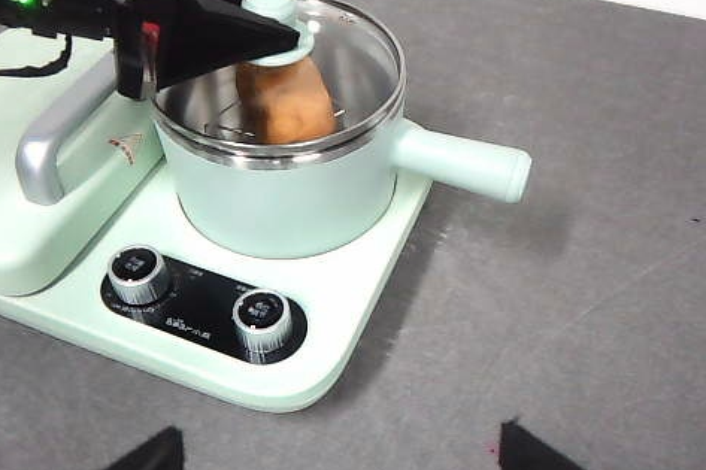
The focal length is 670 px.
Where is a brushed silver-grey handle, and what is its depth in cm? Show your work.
Pixel: (36, 157)
Edges: (27, 199), (88, 70)
Size in the image = √((88 − 27)² + (199 − 70)²) = 143 px
Actual size ≈ 9.2 cm
Distance = focal length × actual size / size in the image = 670 × 9.2 / 143 = 43.1 cm
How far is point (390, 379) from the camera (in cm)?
43.9
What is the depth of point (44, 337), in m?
0.46
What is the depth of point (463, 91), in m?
0.62
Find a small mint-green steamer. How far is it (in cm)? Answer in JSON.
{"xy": [285, 199], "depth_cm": 38.7}
